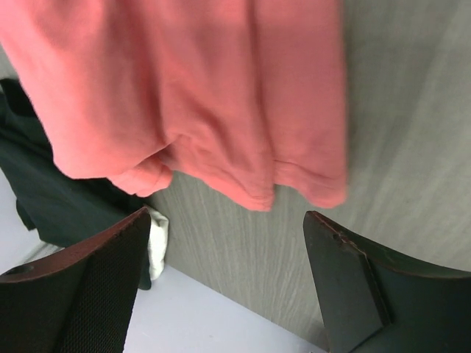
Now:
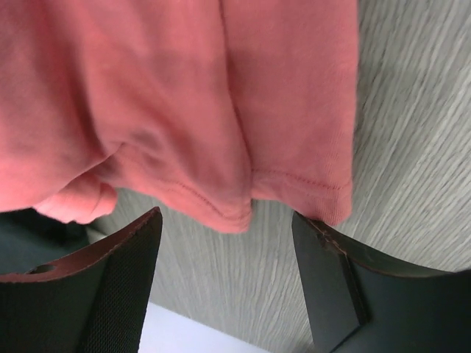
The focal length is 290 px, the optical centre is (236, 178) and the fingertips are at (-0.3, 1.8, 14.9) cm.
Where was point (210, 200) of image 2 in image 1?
[242, 183]
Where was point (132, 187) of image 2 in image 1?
[183, 170]
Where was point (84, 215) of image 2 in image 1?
[147, 188]
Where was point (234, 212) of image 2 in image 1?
[259, 193]
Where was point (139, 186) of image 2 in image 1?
[188, 169]
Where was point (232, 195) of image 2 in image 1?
[257, 180]
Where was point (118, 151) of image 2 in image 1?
[177, 141]
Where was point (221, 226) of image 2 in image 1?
[249, 205]
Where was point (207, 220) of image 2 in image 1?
[239, 199]
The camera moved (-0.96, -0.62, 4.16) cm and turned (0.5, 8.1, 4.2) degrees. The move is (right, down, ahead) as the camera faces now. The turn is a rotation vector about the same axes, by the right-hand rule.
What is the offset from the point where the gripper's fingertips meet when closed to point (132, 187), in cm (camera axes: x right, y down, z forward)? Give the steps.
Match in image 1: (183, 170)
Lens distortion: small
Without the rotation = (183, 170) rotated by (-0.5, -8.1, -4.2) degrees = (139, 178)
Disparity in y = 178 - 187 = -9 px, too small to triangulate
Depth by eye ~ 15.9 cm
Right of the camera = (x - centre x) * depth / focal length = (132 - 236) * 15.9 / 290 = -5.7 cm
Down from the camera = (y - centre y) * depth / focal length = (187 - 178) * 15.9 / 290 = 0.5 cm
From the fingertips = (right, down, depth) - fingertips = (-5.7, 0.5, 15.9) - (-0.3, 1.8, 14.9) = (-5.4, -1.3, 1.0) cm
Between the fingers? no
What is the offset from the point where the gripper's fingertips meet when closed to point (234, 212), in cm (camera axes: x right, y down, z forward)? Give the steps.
Match in image 1: (259, 193)
Lens distortion: small
Without the rotation = (259, 193) rotated by (-0.5, -8.1, -4.2) degrees = (219, 195)
Disparity in y = 195 - 212 = -17 px
Pixels from centre = 195 - 178 = 17 px
Depth = (focal length * move down - pixels from centre * move ahead) / disparity = (290 * (-0.62) - 17 * 4.16) / (-17) = (-179.8 - 70.72) / (-17) = -250.52 / (-17) = 14.7 cm
Right of the camera = (x - centre x) * depth / focal length = (234 - 236) * 14.7 / 290 = -0.1 cm
Down from the camera = (y - centre y) * depth / focal length = (212 - 178) * 14.7 / 290 = 1.7 cm
From the fingertips = (right, down, depth) - fingertips = (-0.1, 1.7, 14.7) - (-0.3, 1.8, 14.9) = (0.2, -0.1, -0.2) cm
Between the fingers? yes
